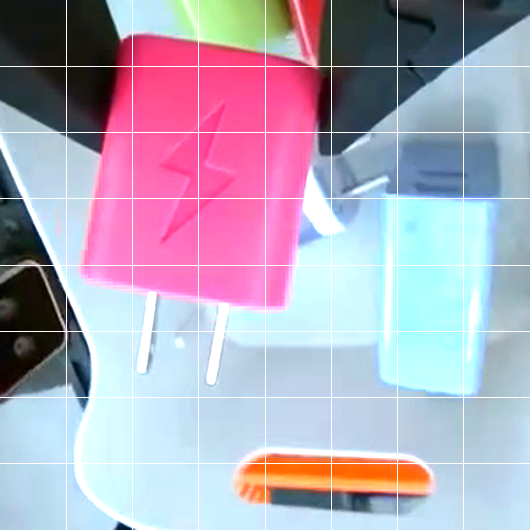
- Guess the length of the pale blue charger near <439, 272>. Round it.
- That's around 3 in.
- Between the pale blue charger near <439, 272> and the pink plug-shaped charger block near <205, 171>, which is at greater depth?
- The farther one is the pale blue charger.
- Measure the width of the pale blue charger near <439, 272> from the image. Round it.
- Looks like 1 in.
